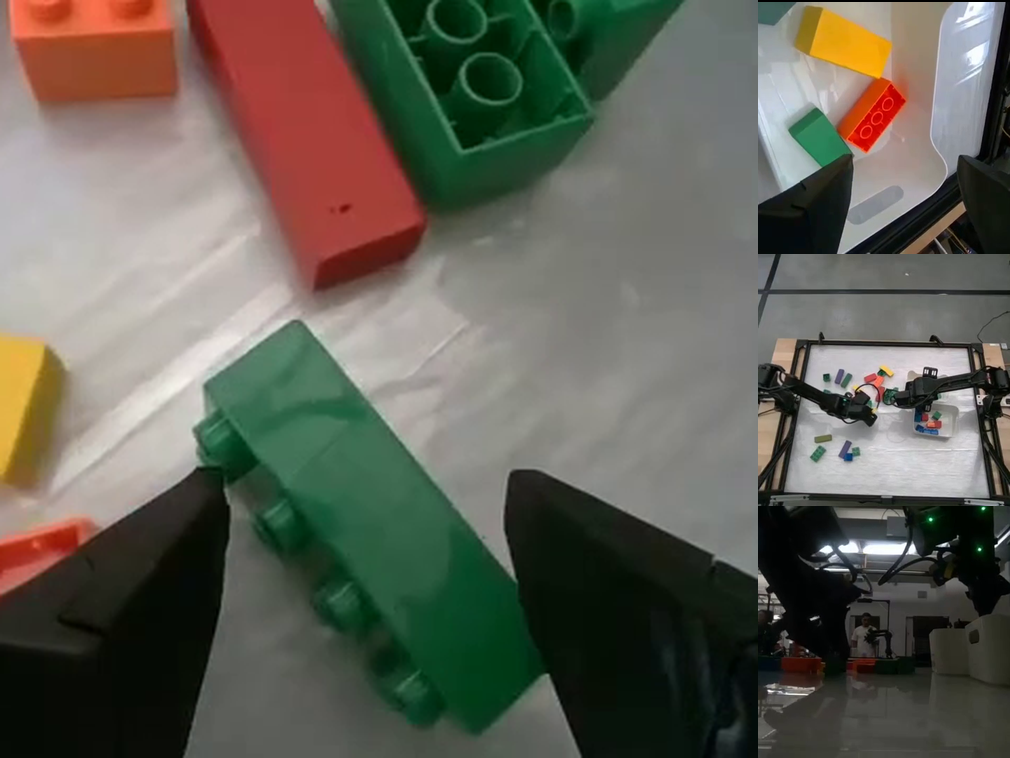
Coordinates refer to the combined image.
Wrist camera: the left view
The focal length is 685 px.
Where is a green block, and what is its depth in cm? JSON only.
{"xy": [369, 541], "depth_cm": 10.1}
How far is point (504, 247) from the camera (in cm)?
15.3
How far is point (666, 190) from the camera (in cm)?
16.1
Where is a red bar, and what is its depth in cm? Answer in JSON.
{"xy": [301, 137], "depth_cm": 13.7}
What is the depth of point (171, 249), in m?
0.145
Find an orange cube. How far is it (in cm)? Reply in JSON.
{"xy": [95, 43], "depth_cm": 13.7}
